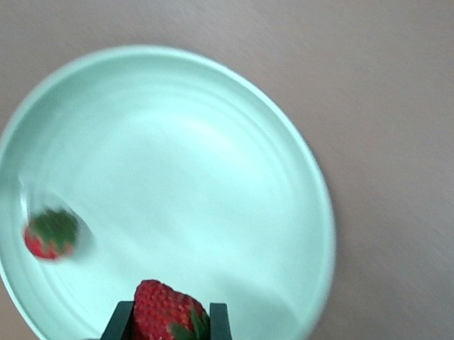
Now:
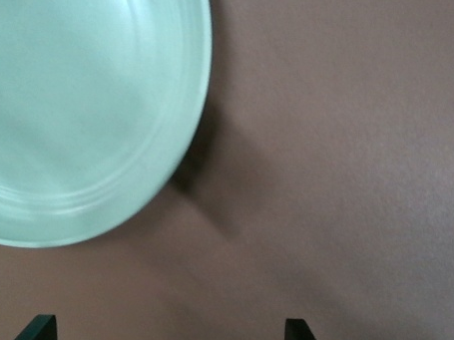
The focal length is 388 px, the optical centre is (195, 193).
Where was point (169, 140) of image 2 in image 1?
[291, 306]
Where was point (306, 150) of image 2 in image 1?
[414, 306]
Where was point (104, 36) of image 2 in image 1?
[227, 217]
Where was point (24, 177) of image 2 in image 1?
hidden
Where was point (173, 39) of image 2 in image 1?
[290, 223]
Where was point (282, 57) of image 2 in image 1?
[386, 230]
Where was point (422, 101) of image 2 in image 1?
out of view
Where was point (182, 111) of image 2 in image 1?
[303, 283]
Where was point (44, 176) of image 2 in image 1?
hidden
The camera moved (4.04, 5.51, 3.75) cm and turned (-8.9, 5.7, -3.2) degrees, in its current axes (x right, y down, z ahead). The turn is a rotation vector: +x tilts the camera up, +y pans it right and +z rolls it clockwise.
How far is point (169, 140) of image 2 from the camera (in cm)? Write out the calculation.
In image 1: (291, 306)
Lens distortion: small
Corrected for the turn = (291, 306) rotated by (8.9, -5.7, 3.2) degrees = (244, 245)
Parallax in y = 245 - 140 = 105 px
Pixels from centre = 245 - 193 = 52 px
Depth = (focal length * move down - pixels from centre * move ahead) / parallax = (388 * 5.51 - 52 * 3.75) / 105 = (2137.88 - 195) / 105 = 1942.88 / 105 = 18.5 cm
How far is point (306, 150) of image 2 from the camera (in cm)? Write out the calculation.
In image 1: (414, 306)
Lens distortion: small
Corrected for the turn = (414, 306) rotated by (8.9, -5.7, 3.2) degrees = (355, 249)
Parallax in y = 249 - 150 = 99 px
Pixels from centre = 249 - 193 = 56 px
Depth = (focal length * move down - pixels from centre * move ahead) / parallax = (388 * 5.51 - 56 * 3.75) / 99 = (2137.88 - 210) / 99 = 1927.88 / 99 = 19.5 cm
